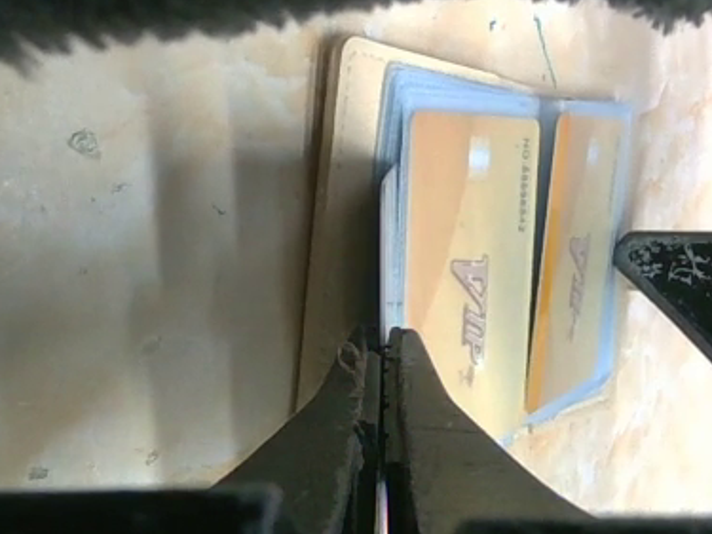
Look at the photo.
Find the distance between point (300, 107) and the camera. Report lengths in cm. No need to be exact. Return JSON. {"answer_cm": 17}
how much behind point (192, 132) is point (513, 80)
Report lengths in cm. No need to be exact. Return JSON. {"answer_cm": 7}
How far into the scene is point (473, 6), counting from the camera, in cm? No need to be exact. Return JSON. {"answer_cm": 21}
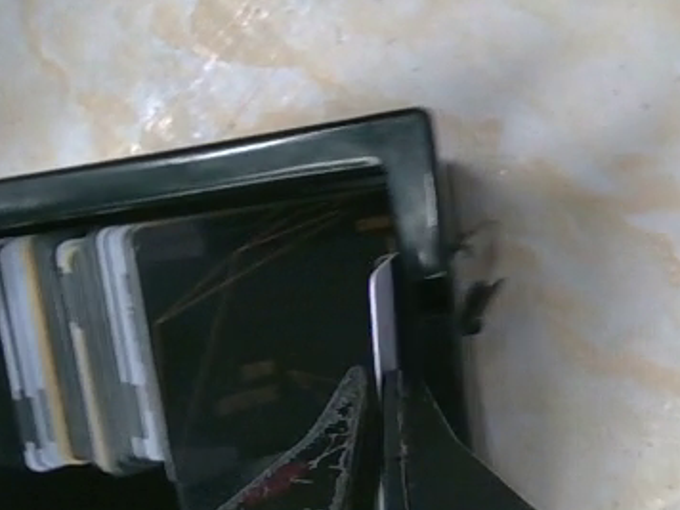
Find the distance between point (421, 285) and the camera. Report lengths in cm. No need to be exact. Return JSON. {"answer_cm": 15}
how much behind point (253, 440) is point (572, 489)
Report lengths in cm. No need to be exact. Return JSON. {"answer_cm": 5}
How far into the scene is point (663, 402), counting from the camera, in cm? No need to be exact. Return JSON. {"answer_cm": 22}
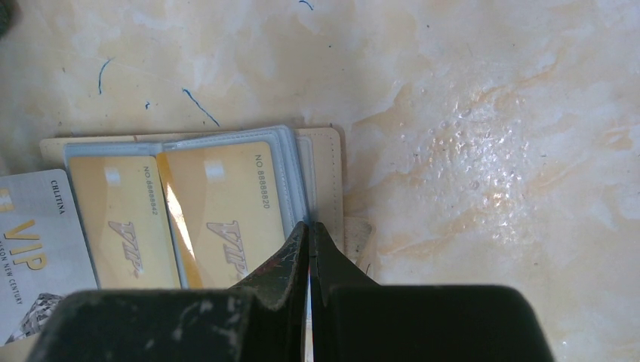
Find the distance between point (383, 17) and the camera. Report lengths in cm. No need to be exact. Return JSON. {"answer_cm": 13}
How far into the scene is point (376, 59), counting from the camera, in cm? No need to be exact. Return JSON. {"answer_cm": 13}
